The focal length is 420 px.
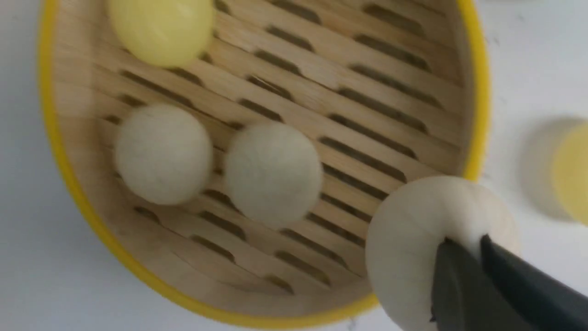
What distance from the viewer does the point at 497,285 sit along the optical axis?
91mm

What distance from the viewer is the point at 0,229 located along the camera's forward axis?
32.8 centimetres

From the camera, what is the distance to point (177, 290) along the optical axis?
8.86 inches

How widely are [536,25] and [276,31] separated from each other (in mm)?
147

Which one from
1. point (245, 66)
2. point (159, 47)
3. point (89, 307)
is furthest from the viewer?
point (89, 307)

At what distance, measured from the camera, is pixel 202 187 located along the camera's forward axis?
24.2cm

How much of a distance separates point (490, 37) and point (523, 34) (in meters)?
0.02

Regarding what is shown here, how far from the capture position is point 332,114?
0.776 ft

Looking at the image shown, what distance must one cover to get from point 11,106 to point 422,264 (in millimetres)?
336

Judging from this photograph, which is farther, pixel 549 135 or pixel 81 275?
pixel 81 275

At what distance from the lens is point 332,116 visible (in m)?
0.24

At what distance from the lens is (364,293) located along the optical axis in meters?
0.21

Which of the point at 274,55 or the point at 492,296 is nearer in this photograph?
the point at 492,296

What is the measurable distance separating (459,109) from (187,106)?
0.15 metres

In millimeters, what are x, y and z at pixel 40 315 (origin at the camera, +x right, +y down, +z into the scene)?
(-202, 110, 321)

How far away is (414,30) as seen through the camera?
8.81 inches

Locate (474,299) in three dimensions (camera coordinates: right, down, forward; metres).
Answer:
(0.035, 0.026, 0.086)

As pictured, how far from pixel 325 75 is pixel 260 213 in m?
0.09

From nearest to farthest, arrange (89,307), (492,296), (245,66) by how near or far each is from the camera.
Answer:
1. (492,296)
2. (245,66)
3. (89,307)

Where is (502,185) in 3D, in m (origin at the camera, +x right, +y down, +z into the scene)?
(0.116, 0.007, 0.243)

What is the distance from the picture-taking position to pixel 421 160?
22.4cm

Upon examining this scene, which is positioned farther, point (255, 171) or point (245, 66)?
point (245, 66)

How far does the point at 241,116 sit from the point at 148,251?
0.10m
